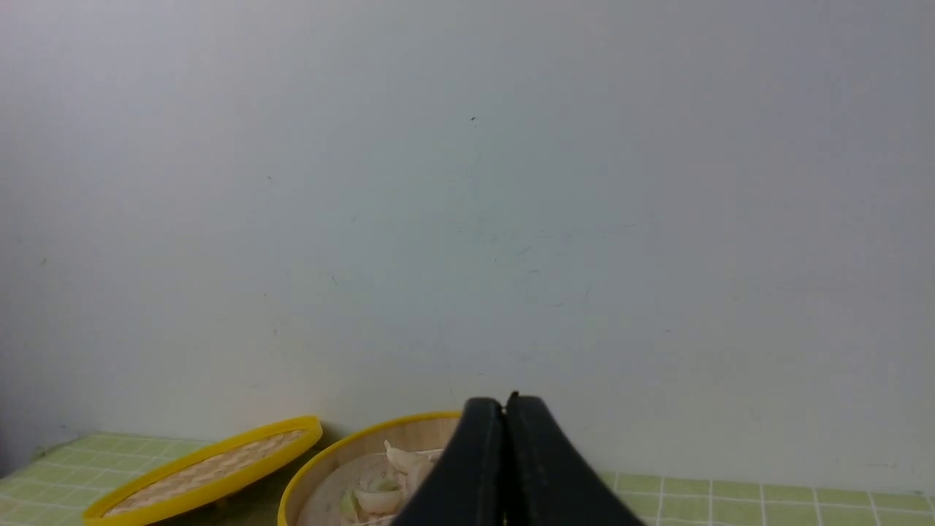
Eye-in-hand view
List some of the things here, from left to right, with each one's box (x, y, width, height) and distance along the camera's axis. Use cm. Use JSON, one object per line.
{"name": "yellow rimmed tray", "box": [83, 416, 239, 110], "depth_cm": 83.0}
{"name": "round woven basket", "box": [278, 412, 182, 114], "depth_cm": 76.3}

